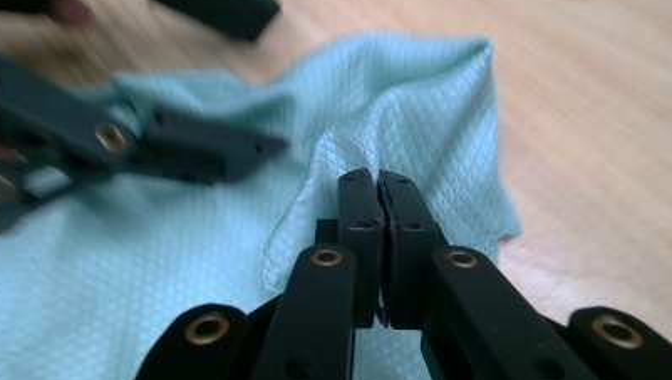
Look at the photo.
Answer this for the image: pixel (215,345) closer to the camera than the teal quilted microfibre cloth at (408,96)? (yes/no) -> yes
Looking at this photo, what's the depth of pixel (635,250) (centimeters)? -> 11.7 cm from the camera.
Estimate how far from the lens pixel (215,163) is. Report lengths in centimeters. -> 10.8 cm from the camera.
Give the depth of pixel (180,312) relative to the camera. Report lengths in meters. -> It's roughly 0.104 m from the lens.
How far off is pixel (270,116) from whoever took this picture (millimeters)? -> Estimated at 103 mm.
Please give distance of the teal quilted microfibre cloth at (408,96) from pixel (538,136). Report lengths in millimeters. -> Somewhere around 67 mm.
